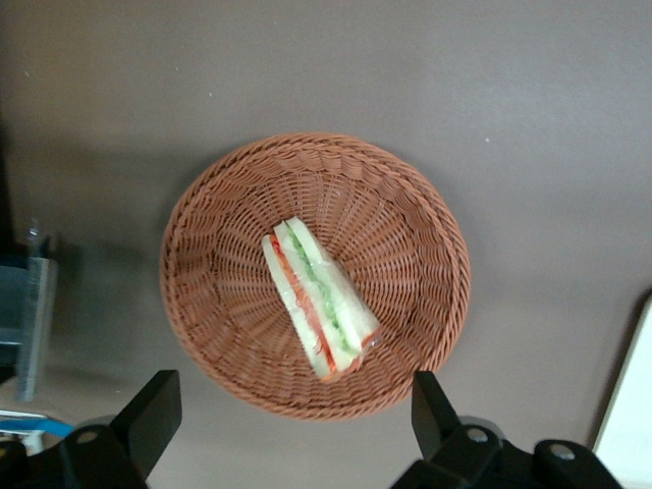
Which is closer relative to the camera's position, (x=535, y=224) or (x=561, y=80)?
(x=561, y=80)

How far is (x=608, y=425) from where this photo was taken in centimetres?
44.6

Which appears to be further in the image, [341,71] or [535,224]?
[535,224]

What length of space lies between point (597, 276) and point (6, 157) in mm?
624

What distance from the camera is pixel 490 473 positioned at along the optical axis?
0.093 meters

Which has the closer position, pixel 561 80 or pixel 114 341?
pixel 561 80

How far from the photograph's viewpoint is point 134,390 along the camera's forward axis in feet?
1.608

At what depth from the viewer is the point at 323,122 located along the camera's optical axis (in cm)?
37.7

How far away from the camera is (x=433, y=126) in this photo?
371mm

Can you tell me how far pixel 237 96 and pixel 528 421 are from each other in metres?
0.483

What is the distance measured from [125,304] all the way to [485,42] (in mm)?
459

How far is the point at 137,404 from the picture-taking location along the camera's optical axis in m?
0.119

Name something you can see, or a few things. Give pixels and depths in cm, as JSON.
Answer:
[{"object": "round reddish-brown basket", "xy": [408, 204], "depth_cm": 36.1}, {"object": "sandwich", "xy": [320, 302], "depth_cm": 32.9}, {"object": "cream tray", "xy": [630, 409], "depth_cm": 44.3}]

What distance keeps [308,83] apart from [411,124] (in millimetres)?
104

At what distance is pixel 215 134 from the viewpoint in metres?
0.388

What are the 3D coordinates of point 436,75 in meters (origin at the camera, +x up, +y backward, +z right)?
(0.158, -0.358, 0.098)

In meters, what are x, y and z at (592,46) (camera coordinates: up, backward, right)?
(0.177, -0.342, 0.230)

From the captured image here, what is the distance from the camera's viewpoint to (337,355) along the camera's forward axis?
0.308 m
